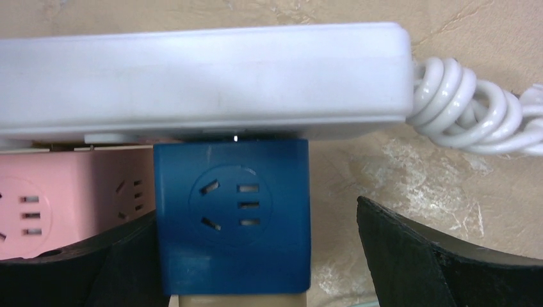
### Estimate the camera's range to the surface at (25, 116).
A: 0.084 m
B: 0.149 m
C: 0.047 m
A

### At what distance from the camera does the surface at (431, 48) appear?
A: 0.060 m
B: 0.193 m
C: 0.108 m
B

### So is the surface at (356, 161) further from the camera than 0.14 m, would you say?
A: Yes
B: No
A

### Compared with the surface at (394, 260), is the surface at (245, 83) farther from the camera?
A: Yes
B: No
B

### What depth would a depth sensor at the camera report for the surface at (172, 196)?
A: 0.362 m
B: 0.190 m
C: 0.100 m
C

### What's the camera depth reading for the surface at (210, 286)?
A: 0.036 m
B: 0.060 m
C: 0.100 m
C

